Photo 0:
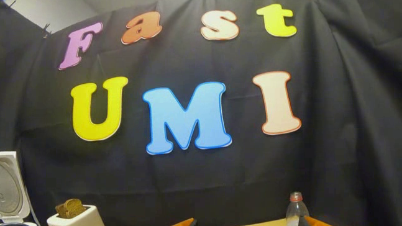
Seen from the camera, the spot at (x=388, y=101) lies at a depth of forty-seven centimetres.
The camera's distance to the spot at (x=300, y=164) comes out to seventy centimetres.
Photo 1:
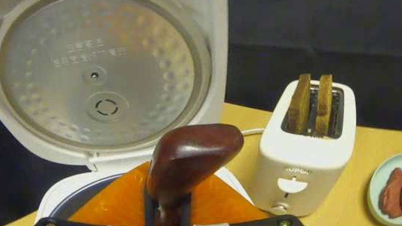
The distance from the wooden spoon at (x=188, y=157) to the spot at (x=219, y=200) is five centimetres.
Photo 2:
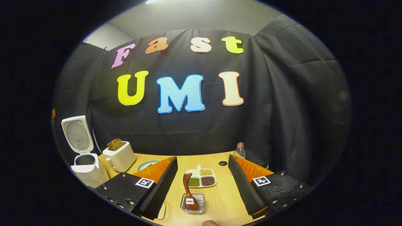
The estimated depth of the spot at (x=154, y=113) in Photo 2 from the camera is seventy-four centimetres.
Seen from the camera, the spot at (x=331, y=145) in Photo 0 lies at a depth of sixty-five centimetres.
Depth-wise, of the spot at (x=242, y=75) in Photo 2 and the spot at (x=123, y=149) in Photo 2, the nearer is the spot at (x=123, y=149) in Photo 2.
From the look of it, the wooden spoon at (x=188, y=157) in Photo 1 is eight centimetres from the camera.
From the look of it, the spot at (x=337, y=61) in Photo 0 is seventy-two centimetres from the camera.
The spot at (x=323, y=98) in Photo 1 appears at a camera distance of thirty centimetres.
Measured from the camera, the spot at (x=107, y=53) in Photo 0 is one hundred centimetres away.
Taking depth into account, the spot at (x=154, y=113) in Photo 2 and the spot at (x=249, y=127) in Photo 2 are seventy-six centimetres apart.
